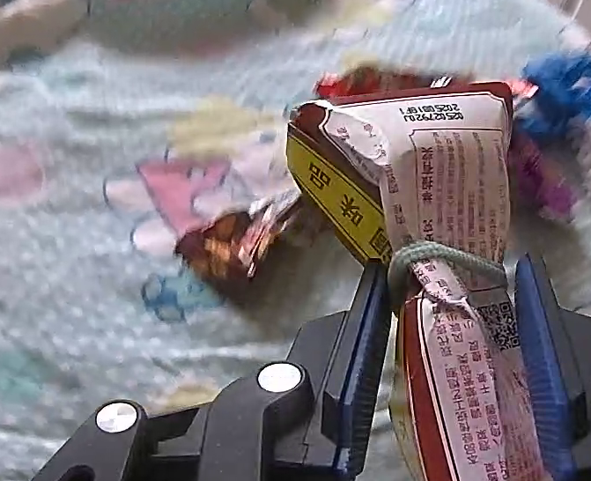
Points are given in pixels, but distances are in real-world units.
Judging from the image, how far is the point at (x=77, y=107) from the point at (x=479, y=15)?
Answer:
253 millimetres
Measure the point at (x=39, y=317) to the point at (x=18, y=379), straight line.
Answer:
23 millimetres
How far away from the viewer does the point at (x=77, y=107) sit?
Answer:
223 millimetres
